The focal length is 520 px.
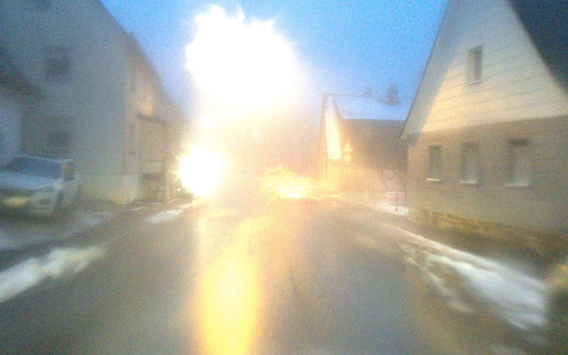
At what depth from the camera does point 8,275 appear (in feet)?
22.8

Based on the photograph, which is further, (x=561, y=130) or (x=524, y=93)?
(x=524, y=93)

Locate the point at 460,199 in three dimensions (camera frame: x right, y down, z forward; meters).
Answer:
(4.68, 0.54, 13.86)

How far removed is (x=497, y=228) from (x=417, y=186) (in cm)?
433

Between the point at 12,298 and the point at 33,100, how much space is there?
16726 millimetres

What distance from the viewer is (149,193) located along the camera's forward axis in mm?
27932

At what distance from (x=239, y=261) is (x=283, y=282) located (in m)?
1.71

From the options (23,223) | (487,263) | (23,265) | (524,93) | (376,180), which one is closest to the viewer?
(23,265)

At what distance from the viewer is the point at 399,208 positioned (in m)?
26.0

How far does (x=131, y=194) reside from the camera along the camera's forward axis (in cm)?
2387

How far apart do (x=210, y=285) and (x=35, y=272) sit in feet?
8.36

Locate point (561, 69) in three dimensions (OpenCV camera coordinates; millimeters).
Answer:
(5301, -1955, 9943)

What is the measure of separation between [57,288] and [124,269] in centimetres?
145

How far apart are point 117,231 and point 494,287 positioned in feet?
29.9

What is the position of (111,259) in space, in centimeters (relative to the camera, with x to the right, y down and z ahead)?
(-300, 136, 912)

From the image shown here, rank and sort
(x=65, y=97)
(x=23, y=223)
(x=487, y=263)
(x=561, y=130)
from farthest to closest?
(x=65, y=97)
(x=23, y=223)
(x=561, y=130)
(x=487, y=263)

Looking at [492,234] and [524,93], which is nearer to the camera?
[524,93]

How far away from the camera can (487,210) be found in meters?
12.6

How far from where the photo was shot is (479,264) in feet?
30.7

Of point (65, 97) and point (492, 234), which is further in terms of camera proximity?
point (65, 97)

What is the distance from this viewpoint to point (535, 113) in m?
10.9

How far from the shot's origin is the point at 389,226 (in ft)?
52.0

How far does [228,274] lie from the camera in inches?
306
